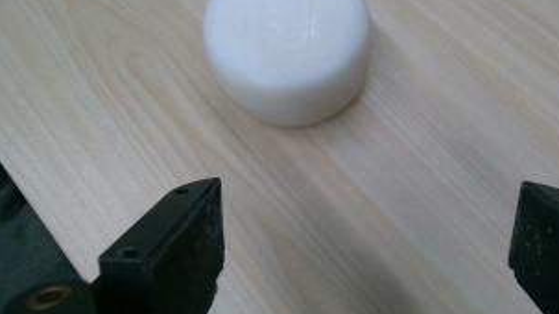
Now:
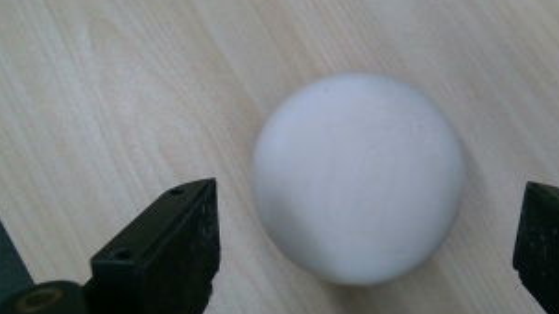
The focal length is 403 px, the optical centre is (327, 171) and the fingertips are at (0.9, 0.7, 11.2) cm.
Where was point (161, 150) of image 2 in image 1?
[133, 73]
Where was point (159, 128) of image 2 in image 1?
[128, 56]
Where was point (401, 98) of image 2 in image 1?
out of view
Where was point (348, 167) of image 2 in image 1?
[274, 9]
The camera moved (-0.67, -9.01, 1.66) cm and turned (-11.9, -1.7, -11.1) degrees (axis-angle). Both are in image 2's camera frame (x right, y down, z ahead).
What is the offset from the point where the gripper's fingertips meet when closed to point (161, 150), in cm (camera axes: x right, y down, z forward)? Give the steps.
Same point in image 1: (133, 73)
Lens distortion: small
Without the rotation = (133, 73) rotated by (11.9, 1.7, 11.1) degrees = (164, -58)
Shift in y = -58 − 150 = -208 px
Pixels from centre = -58 − 171 = -229 px
Depth = (focal length × move down − pixels from centre × move ahead) ÷ shift = (403 × (-9.01) − (-229) × 1.66) ÷ (-208) = (-3631.03 − (-380.14)) ÷ (-208) = -3250.89 ÷ (-208) = 15.6 cm
Right of the camera = (x − centre x) × depth ÷ focal length = (161 − 327) × 15.6 ÷ 403 = -6.4 cm
Down from the camera = (y − centre y) × depth ÷ focal length = (150 − 171) × 15.6 ÷ 403 = -0.8 cm
From the fingertips = (right, down, depth) − fingertips = (-6.4, -0.8, 15.6) − (0.9, 0.7, 11.2) = (-7.3, -1.5, 4.4) cm
Is that point where the fingertips would close? no
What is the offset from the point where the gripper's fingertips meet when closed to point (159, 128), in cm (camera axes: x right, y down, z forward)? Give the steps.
Same point in image 1: (128, 56)
Lens distortion: small
Without the rotation = (128, 56) rotated by (11.9, 1.7, 11.1) degrees = (161, -79)
Shift in y = -79 − 128 = -207 px
Pixels from centre = -79 − 171 = -250 px
Depth = (focal length × move down − pixels from centre × move ahead) ÷ shift = (403 × (-9.01) − (-250) × 1.66) ÷ (-207) = (-3631.03 − (-415)) ÷ (-207) = -3216.03 ÷ (-207) = 15.5 cm
Right of the camera = (x − centre x) × depth ÷ focal length = (159 − 327) × 15.5 ÷ 403 = -6.5 cm
Down from the camera = (y − centre y) × depth ÷ focal length = (128 − 171) × 15.5 ÷ 403 = -1.7 cm
From the fingertips = (right, down, depth) − fingertips = (-6.5, -1.7, 15.5) − (0.9, 0.7, 11.2) = (-7.4, -2.4, 4.3) cm
Is that point where the fingertips would close? no
